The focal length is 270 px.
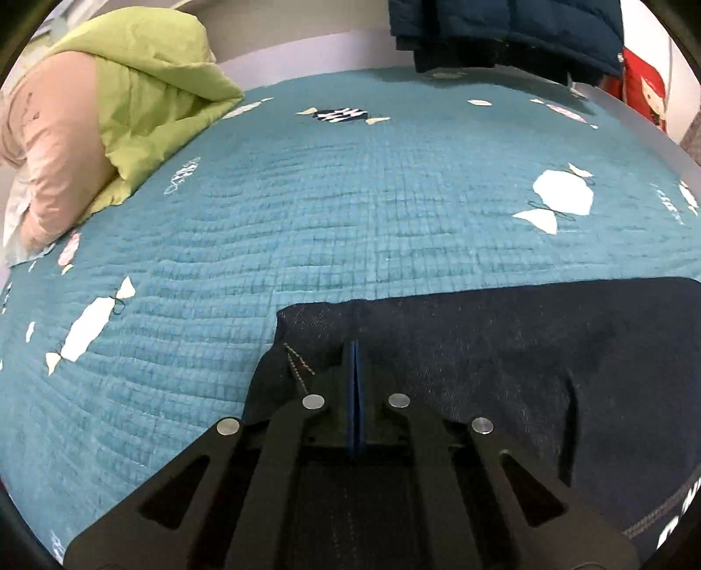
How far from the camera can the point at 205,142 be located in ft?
1.303

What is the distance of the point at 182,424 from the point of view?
11.8 cm

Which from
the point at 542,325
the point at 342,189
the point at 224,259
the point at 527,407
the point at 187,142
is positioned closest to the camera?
the point at 527,407

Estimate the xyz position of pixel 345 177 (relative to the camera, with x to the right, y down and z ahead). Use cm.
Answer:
(-0.5, -9.7, 23.8)

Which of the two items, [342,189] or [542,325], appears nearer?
[542,325]

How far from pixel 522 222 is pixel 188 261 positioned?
27.9 cm

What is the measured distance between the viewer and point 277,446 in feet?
0.180

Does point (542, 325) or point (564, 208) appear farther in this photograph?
point (564, 208)

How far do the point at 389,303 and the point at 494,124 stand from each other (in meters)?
0.346

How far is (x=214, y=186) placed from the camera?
0.901ft

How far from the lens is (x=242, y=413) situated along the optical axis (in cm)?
12.2

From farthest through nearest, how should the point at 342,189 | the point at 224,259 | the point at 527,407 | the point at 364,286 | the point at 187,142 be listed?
1. the point at 187,142
2. the point at 342,189
3. the point at 224,259
4. the point at 364,286
5. the point at 527,407

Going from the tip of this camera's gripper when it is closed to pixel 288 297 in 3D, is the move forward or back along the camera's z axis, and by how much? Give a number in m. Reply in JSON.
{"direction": "forward", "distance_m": 0.033}

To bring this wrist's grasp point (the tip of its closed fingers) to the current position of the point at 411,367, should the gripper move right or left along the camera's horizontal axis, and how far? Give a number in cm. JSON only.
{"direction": "right", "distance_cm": 2.7}

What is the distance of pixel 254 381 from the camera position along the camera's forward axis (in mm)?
125

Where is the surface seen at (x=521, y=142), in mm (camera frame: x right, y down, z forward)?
(221, -181, 262)

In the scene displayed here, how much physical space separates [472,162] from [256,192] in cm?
22.2

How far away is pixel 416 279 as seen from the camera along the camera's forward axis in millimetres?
159

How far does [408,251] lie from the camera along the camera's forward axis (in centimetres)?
17.3

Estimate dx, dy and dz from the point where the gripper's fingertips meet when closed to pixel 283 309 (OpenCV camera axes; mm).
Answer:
(-37, -19, 14)

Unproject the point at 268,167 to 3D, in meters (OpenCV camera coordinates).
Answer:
(-0.095, -0.131, 0.278)

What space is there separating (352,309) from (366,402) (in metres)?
0.057

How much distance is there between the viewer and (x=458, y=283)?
0.503 feet

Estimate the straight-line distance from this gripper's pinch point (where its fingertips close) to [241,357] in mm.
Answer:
66

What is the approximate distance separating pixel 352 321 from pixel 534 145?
0.335 metres

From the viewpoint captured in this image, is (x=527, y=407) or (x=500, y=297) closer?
(x=527, y=407)

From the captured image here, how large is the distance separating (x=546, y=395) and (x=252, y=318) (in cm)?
17.1
